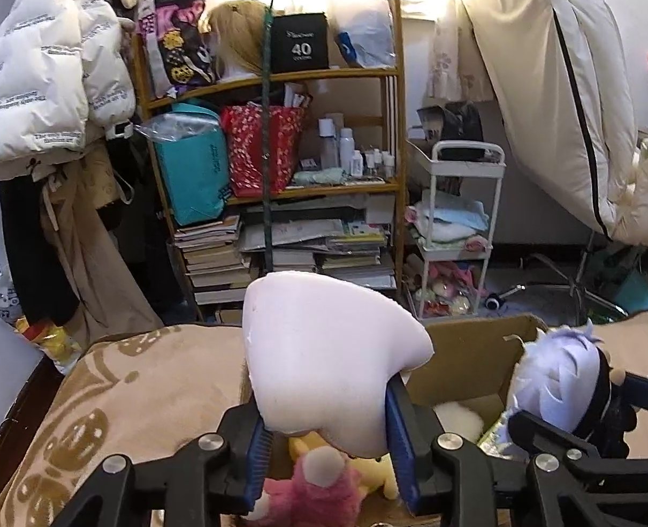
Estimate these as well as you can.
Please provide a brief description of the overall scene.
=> A black gripper holds a smooth, pale pinkish-white object above a cardboard box containing soft toys. The box rests on a beige patterned cover, with a white-haired doll to the right. In the background are a shelving unit filled with bags, bottles and papers, a white trolley, and a white puffy jacket hanging on the left.
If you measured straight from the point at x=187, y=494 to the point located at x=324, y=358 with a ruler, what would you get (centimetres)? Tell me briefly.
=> Just about 5.5 cm.
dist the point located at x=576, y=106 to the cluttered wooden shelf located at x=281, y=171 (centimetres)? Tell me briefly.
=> Somewhere around 72.6 cm.
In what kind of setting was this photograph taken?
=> A cluttered room in a home
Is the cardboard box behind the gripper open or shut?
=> Open
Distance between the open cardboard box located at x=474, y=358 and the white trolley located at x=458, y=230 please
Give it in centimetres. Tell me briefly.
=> Close to 60.1 cm.
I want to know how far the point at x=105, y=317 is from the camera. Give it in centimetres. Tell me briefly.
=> Around 88.2 cm.
